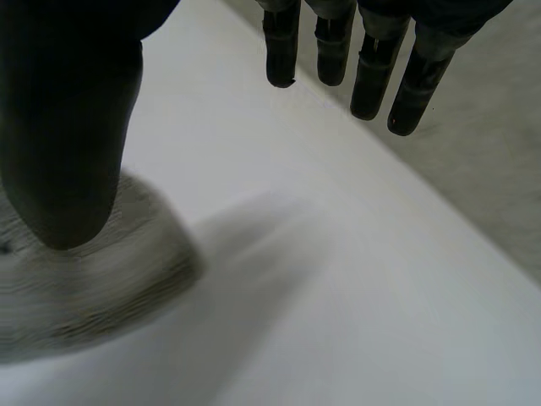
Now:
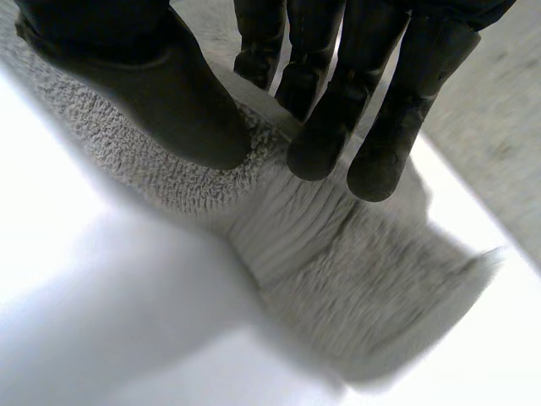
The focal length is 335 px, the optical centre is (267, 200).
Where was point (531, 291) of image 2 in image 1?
[466, 243]
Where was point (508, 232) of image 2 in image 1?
[444, 197]
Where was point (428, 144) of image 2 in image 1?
[367, 132]
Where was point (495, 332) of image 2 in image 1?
[438, 282]
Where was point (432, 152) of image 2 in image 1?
[371, 139]
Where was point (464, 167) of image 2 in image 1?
[400, 148]
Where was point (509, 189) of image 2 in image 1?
[438, 161]
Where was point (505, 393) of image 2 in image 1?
[449, 328]
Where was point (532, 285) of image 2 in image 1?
[468, 238]
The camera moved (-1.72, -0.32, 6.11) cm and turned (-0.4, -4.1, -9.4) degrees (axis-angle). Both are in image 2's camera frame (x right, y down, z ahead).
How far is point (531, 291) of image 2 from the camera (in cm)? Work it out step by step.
In image 1: (466, 243)
Lens distortion: small
With the camera's turn undone = (466, 243) rotated by (0.4, 4.1, 9.4) degrees = (489, 278)
Parallax in x = 489 - 531 = -42 px
Pixels from centre = 489 - 267 = 222 px
Depth = (focal length * move right - pixels from centre * move ahead) / parallax = (335 * (-1.72) - 222 * 6.11) / (-42) = (-576.2 - 1356.42) / (-42) = -1932.62 / (-42) = 46.0 cm
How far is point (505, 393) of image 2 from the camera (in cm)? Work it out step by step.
In image 1: (449, 328)
Lens distortion: small
With the camera's turn undone = (449, 328) rotated by (0.4, 4.1, 9.4) degrees = (456, 361)
Parallax in x = 456 - 505 = -49 px
Pixels from centre = 456 - 267 = 189 px
Depth = (focal length * move right - pixels from centre * move ahead) / parallax = (335 * (-1.72) - 189 * 6.11) / (-49) = (-576.2 - 1154.79) / (-49) = -1730.99 / (-49) = 35.3 cm
